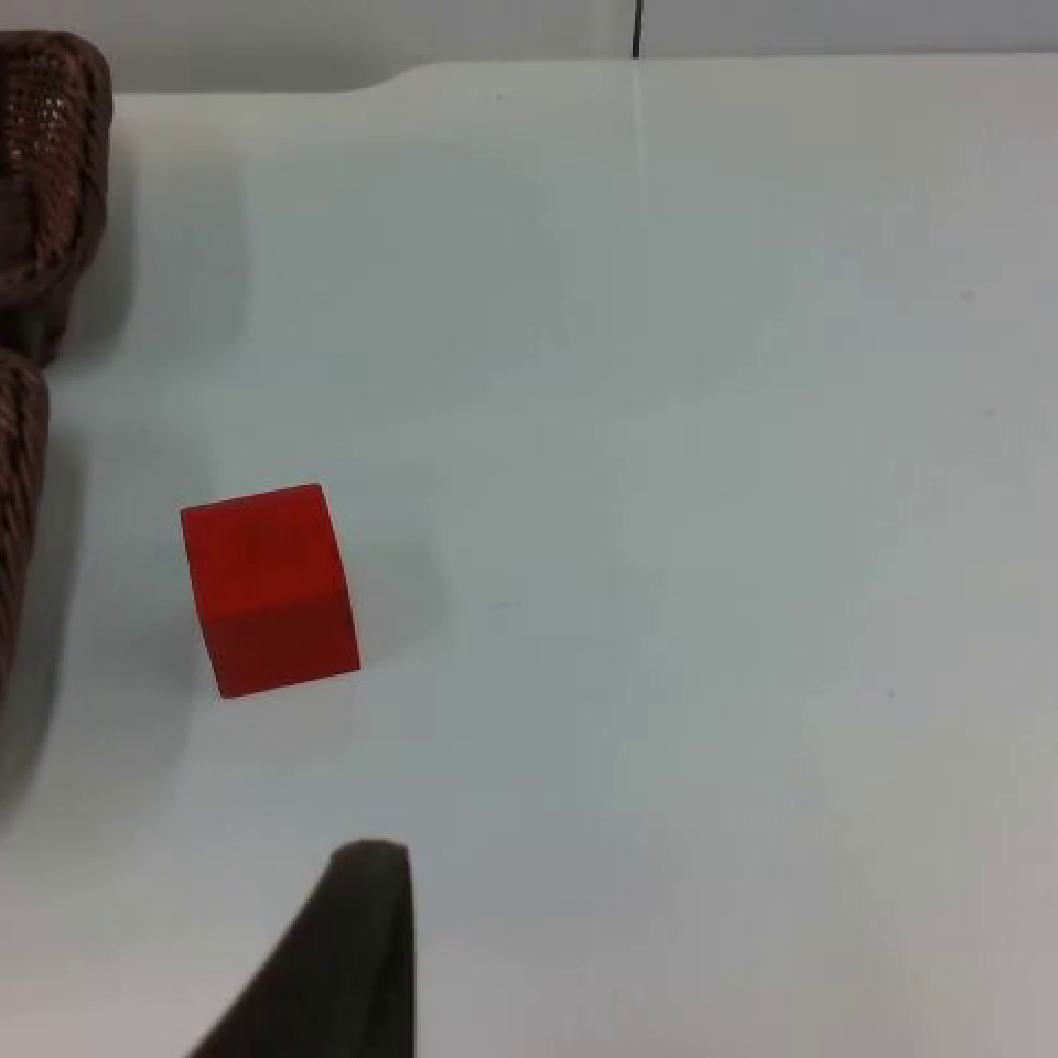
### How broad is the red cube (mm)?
48

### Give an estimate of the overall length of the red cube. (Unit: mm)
68

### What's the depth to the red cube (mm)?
433

